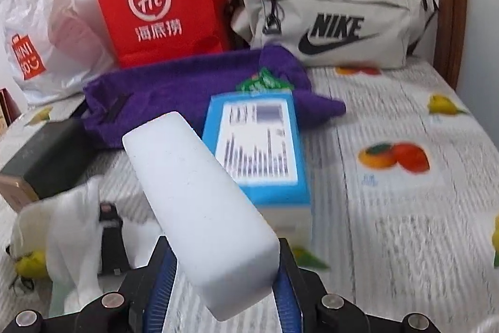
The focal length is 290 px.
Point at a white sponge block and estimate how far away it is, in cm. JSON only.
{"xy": [226, 249], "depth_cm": 9.6}
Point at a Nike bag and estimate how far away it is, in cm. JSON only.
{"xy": [369, 18], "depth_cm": 39.8}
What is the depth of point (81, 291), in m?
0.193
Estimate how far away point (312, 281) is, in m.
0.085
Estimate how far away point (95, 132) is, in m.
0.360
